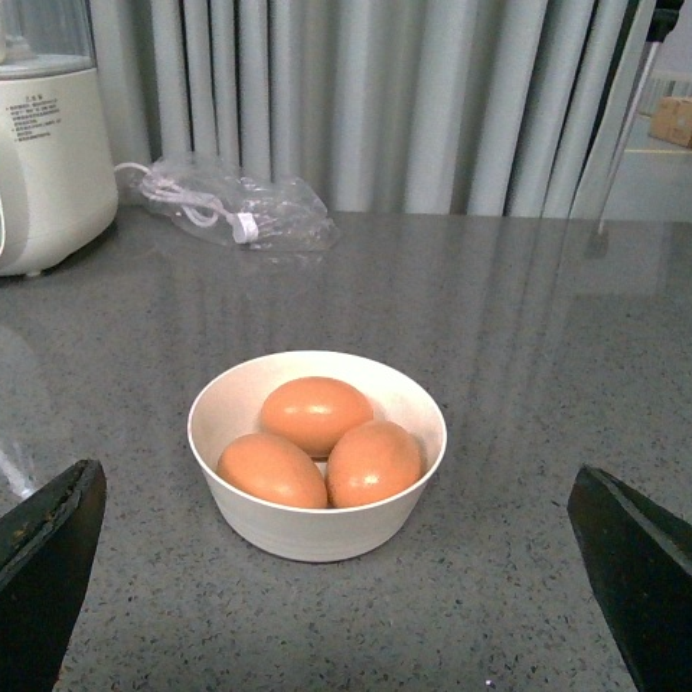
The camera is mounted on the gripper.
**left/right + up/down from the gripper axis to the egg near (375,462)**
Right 3.2 centimeters; down 9.4 centimeters

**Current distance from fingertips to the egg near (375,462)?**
About 15.1 centimeters

